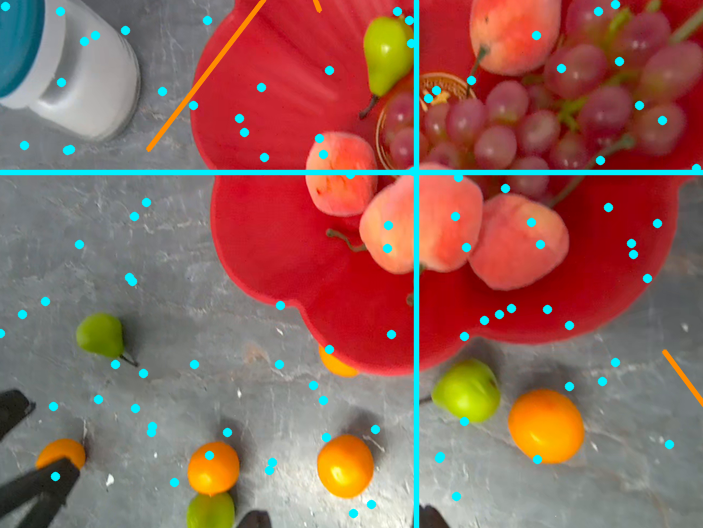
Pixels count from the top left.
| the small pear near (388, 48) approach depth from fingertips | 0.173 metres |
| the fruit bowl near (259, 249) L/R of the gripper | Left |
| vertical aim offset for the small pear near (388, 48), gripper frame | Up 0.121 metres |
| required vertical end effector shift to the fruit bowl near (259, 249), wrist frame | Up 0.026 metres |
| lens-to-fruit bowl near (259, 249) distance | 0.210 metres |
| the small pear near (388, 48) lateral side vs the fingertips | Right |
